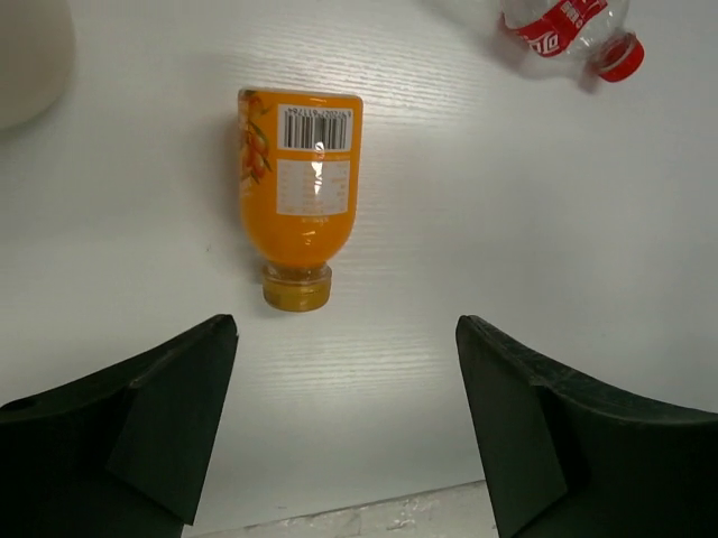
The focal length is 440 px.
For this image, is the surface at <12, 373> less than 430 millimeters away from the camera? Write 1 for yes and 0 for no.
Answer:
1
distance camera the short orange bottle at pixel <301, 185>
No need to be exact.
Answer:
Approximately 208 millimeters
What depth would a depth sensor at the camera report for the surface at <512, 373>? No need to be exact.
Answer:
Approximately 97 millimeters
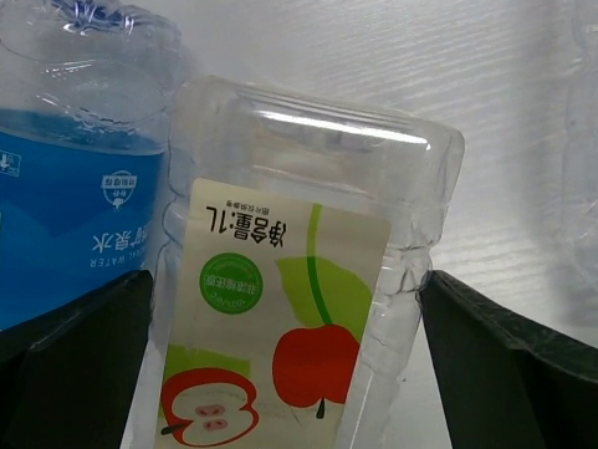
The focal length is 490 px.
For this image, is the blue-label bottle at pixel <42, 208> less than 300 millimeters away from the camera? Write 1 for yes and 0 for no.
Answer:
1
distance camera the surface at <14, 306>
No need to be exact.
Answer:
Approximately 154 millimeters
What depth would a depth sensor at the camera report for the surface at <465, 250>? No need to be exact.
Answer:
Approximately 201 millimeters
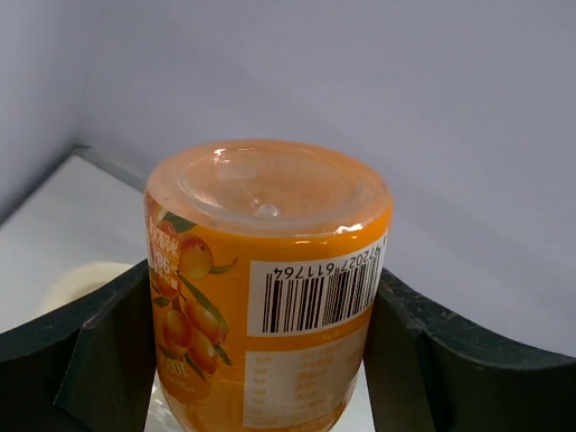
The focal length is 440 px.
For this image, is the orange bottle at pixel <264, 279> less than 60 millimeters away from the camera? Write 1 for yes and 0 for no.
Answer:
0
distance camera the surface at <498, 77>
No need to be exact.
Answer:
Approximately 517 millimeters
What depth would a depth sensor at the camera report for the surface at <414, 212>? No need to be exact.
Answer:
Approximately 677 millimeters
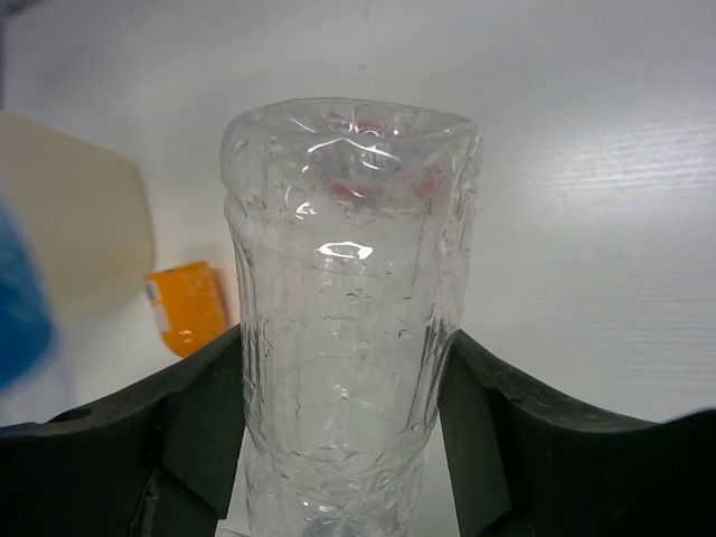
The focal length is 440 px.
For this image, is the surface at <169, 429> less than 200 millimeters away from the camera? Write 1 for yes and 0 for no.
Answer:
1
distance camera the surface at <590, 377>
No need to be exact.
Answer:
Approximately 311 millimeters
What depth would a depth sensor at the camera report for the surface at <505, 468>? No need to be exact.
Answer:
Approximately 77 millimeters
